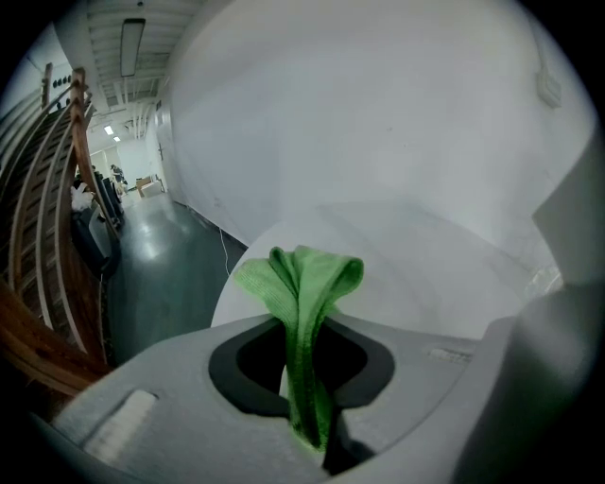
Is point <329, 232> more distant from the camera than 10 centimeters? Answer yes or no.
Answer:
yes
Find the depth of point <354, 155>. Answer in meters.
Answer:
It's roughly 0.43 meters from the lens.
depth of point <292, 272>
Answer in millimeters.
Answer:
Estimated at 109 millimeters.
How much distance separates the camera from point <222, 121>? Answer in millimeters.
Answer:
Looks like 703 millimeters.
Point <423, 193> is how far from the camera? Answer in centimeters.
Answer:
The depth is 36 centimeters.
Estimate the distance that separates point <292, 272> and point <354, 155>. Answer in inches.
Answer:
Straight line: 19 inches.
